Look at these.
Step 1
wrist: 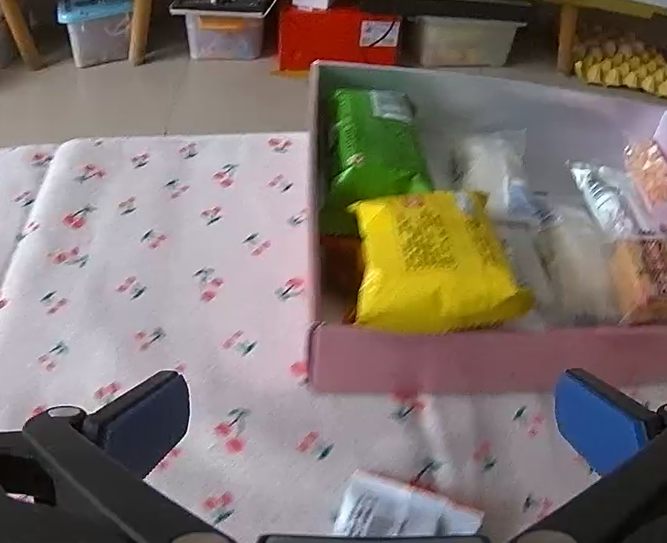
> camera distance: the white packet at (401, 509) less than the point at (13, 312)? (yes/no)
yes
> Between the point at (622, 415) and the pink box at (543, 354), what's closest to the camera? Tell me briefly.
the point at (622, 415)
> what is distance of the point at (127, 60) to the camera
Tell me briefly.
It's roughly 106.0cm from the lens.
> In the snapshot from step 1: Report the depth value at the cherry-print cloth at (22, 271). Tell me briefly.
Estimated at 26.8cm.
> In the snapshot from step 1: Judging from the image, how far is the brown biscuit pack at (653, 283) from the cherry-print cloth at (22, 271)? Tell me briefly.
The distance is about 29.7cm.
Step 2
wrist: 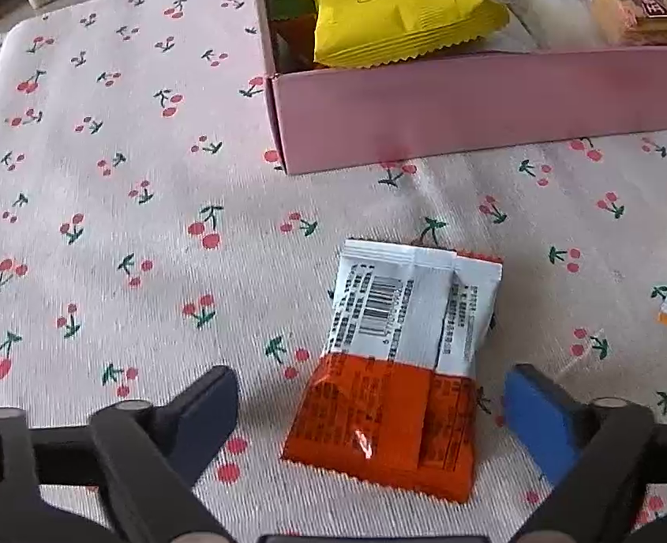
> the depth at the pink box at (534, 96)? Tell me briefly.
Roughly 19.5cm from the viewpoint.
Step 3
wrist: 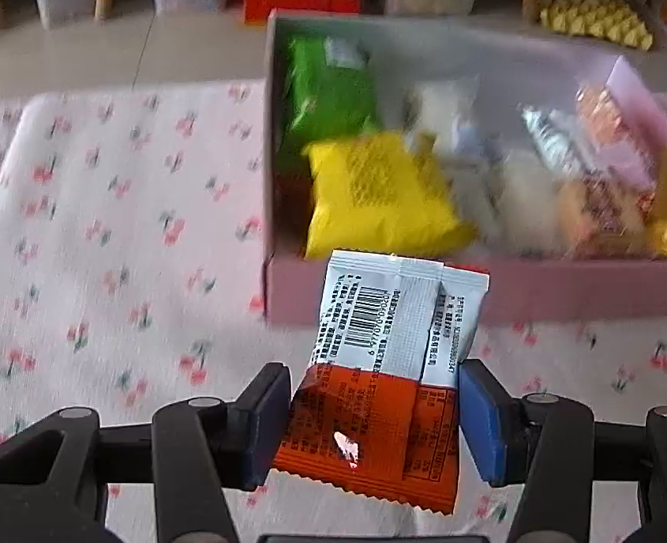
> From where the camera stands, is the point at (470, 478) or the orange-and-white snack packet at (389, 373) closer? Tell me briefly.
The orange-and-white snack packet at (389, 373) is nearer.
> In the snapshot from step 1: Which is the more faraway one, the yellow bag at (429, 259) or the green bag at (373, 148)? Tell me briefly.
The green bag sits farther back.
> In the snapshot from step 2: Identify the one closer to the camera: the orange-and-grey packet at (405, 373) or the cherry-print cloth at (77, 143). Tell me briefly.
The orange-and-grey packet is closer.
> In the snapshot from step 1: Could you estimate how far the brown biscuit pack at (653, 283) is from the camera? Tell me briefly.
It's 22.5cm away.
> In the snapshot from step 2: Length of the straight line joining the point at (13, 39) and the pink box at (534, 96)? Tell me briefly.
Around 28.6cm.
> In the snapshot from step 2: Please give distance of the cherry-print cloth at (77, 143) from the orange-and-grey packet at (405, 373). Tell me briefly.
Approximately 17.2cm.
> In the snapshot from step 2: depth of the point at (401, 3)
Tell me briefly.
Depth: 16.5cm.
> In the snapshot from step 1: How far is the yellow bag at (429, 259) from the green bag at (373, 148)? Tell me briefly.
Roughly 8.7cm in a straight line.
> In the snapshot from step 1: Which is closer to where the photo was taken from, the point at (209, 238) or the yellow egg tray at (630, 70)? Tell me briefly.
The point at (209, 238), by the look of it.
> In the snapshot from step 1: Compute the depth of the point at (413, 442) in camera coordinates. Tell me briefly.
Roughly 22.3cm from the viewpoint.
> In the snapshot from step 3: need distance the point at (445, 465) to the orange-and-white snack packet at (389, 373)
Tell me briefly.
The distance is about 2.9cm.
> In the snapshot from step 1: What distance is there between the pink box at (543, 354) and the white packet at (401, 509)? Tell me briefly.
Just about 8.3cm.
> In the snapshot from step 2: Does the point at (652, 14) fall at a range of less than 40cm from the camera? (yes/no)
yes
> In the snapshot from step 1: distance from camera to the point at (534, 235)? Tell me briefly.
That's 27.2cm.
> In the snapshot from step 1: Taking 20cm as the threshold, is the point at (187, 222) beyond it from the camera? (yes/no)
yes
